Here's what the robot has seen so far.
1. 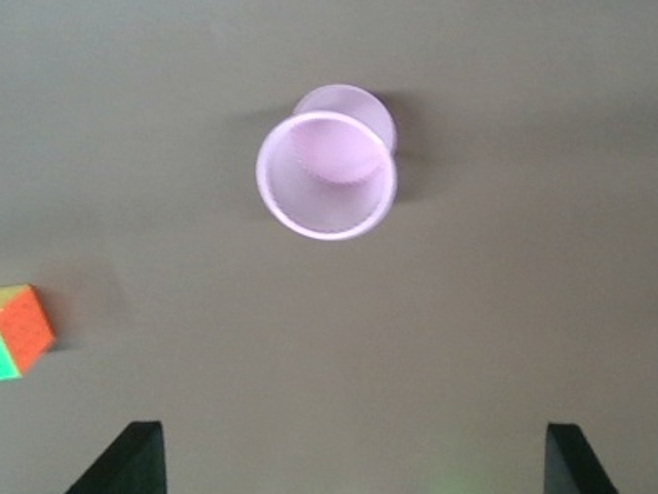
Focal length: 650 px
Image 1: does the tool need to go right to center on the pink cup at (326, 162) no
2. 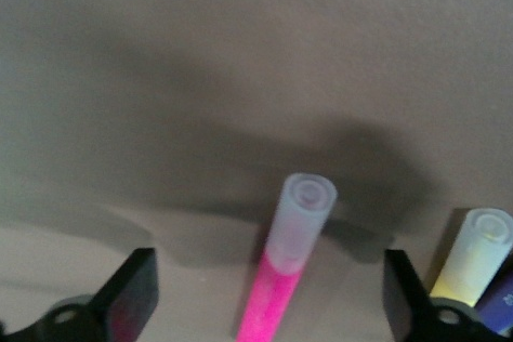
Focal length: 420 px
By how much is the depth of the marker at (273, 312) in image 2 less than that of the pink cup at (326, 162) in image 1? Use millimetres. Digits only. 355
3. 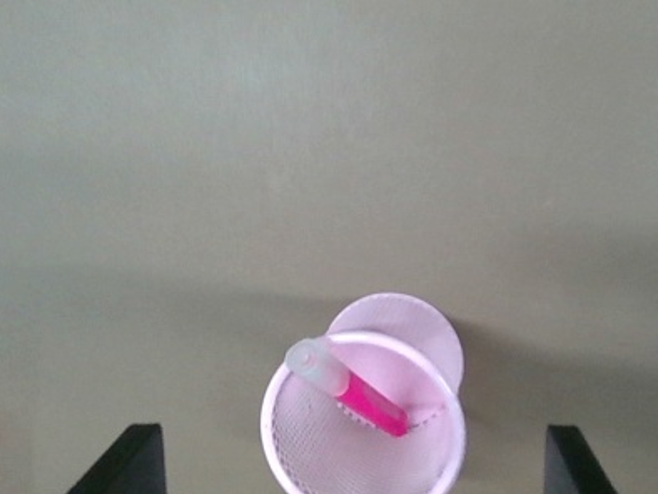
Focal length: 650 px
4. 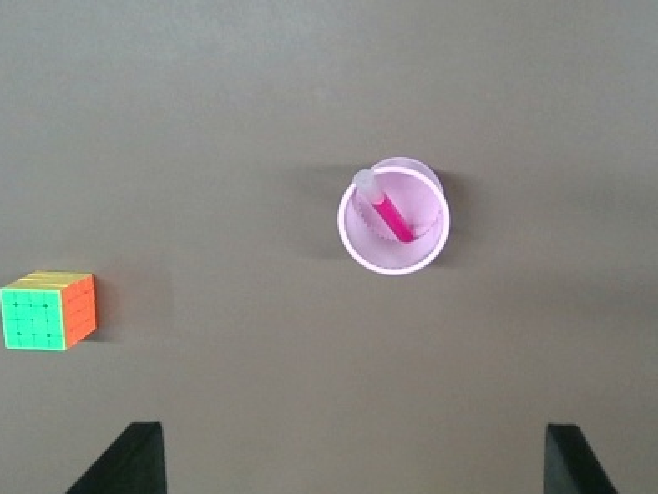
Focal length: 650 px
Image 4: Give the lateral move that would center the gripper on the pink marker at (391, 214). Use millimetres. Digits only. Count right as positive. +6
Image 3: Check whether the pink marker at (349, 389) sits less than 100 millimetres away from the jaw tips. no
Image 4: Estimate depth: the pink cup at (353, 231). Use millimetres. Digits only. 557
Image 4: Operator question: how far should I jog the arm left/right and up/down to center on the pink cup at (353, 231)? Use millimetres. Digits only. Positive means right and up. -27, +19
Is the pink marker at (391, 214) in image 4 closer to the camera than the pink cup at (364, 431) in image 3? no
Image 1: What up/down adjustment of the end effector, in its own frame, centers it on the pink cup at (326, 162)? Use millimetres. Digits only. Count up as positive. +77
